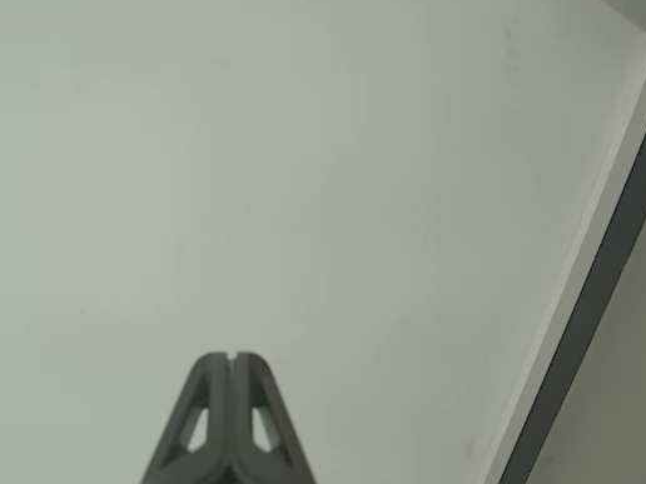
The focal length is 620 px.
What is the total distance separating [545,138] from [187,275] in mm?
390

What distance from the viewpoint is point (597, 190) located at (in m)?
0.696

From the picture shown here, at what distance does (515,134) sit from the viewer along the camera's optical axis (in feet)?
2.159

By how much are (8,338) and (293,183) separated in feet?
1.191

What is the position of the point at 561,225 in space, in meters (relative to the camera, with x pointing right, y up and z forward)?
(0.254, 0.015, 0.708)

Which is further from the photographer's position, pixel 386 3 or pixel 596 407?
pixel 596 407

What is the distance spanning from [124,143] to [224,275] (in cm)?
17.2

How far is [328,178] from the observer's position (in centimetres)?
64.0

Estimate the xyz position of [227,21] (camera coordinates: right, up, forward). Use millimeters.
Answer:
(-87, 194, 567)

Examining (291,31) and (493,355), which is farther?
(493,355)

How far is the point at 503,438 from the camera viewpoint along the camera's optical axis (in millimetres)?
812

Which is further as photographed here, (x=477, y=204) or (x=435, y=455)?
(x=435, y=455)

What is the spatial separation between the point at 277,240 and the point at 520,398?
381 mm

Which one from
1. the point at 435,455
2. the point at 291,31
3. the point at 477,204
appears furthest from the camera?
the point at 435,455

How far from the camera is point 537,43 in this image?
626 millimetres

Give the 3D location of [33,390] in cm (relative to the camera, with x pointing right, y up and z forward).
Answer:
(-34.5, -17.4, 67.7)

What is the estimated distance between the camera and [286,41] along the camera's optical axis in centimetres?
58.4

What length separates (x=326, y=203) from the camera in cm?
65.1

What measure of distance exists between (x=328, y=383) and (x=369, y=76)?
13.84 inches

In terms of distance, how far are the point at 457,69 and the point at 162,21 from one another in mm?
276

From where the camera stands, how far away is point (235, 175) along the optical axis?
621mm

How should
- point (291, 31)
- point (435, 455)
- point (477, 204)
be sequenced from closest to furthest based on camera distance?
point (291, 31) → point (477, 204) → point (435, 455)

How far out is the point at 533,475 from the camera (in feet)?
2.761
